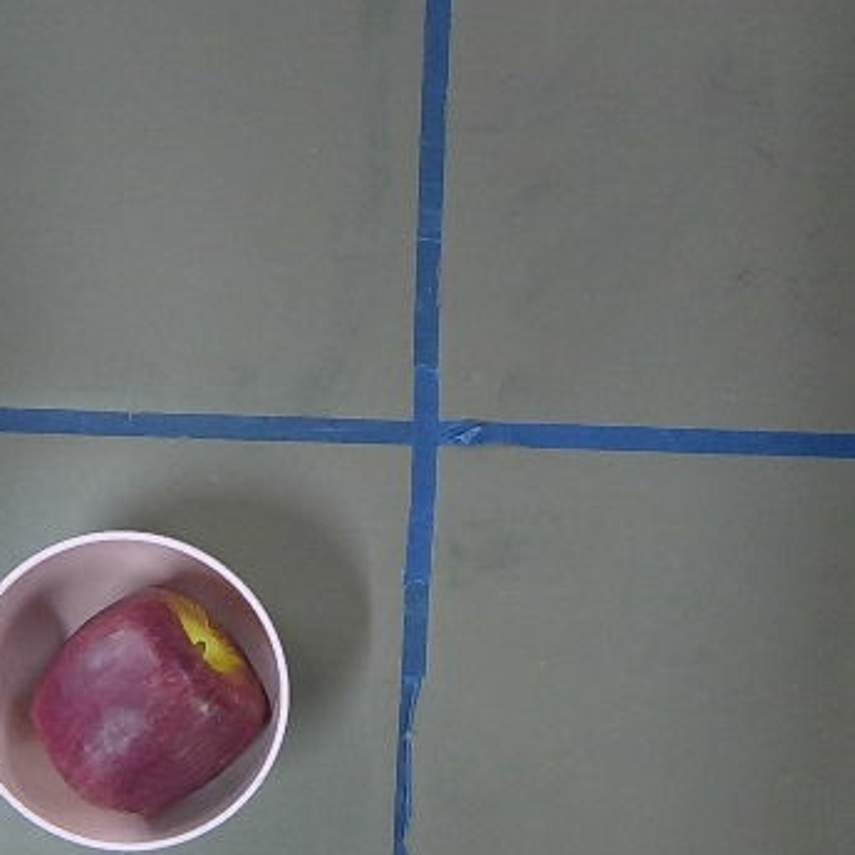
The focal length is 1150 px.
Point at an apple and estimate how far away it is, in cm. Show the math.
Pixel: (152, 702)
Edges: (59, 772), (229, 636)
Apparent size = sqrt((229 - 59)^2 + (772 - 636)^2) = 218 px
Physical size ≈ 7.7 cm
Distance = focal length * physical size / apparent size = 1150 * 7.7 / 218 = 40.6 cm
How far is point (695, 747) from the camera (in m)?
0.479
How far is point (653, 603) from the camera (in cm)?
47.1
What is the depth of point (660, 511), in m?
0.466
